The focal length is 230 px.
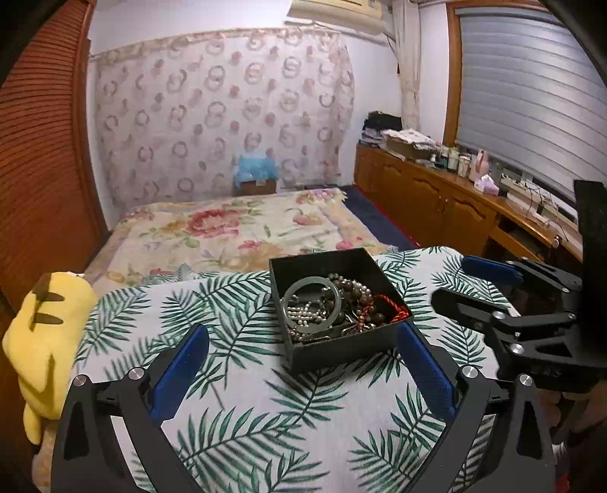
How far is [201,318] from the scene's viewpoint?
269mm

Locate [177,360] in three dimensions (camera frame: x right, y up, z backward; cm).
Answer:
(-5.0, -4.1, -7.7)

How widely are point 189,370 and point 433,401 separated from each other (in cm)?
10.1

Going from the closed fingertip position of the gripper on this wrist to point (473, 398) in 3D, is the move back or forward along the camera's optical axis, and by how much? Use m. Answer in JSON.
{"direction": "back", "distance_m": 0.082}

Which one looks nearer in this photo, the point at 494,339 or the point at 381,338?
the point at 494,339

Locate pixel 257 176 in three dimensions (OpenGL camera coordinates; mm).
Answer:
(-381, 682, -1850)

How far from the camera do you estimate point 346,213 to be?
122.0 cm

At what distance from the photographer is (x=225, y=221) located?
1088mm

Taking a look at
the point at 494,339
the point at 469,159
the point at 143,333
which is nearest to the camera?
the point at 494,339

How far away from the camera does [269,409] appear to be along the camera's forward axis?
186 mm

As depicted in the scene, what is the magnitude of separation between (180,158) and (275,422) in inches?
80.40

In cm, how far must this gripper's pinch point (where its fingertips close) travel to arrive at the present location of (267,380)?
12.5

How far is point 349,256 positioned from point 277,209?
970 millimetres

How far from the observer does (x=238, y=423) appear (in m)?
0.17

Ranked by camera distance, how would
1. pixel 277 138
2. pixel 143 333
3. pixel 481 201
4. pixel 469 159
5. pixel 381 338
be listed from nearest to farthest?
pixel 381 338
pixel 143 333
pixel 481 201
pixel 469 159
pixel 277 138

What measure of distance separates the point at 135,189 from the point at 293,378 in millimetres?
2170

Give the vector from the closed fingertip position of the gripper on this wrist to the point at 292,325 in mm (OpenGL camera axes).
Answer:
(-12, -42, -127)

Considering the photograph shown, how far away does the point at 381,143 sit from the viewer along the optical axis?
5.893 ft

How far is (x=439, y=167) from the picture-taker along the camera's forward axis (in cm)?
147.4

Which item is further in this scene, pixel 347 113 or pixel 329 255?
pixel 347 113

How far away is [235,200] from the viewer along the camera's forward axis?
127.3 centimetres

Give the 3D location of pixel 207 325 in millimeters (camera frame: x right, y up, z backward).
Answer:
(-118, -83, -263)

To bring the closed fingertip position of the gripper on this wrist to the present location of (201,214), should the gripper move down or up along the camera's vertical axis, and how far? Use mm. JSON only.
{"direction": "up", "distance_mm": 269}

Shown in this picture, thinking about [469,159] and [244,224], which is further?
[469,159]

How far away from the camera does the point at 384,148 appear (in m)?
1.77

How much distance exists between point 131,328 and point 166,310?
60 millimetres

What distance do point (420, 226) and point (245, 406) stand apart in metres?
1.64
